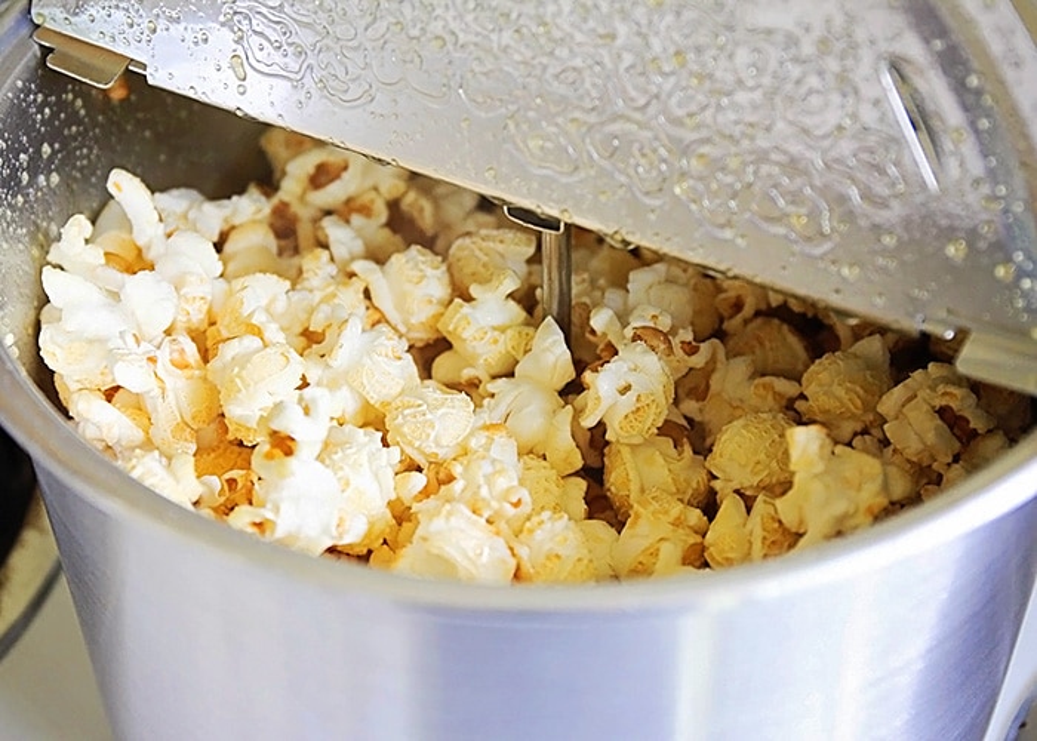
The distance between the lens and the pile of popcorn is 46.7 cm.
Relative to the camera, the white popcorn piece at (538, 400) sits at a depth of 45.1 cm.
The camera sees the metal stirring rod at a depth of 46.4 cm.
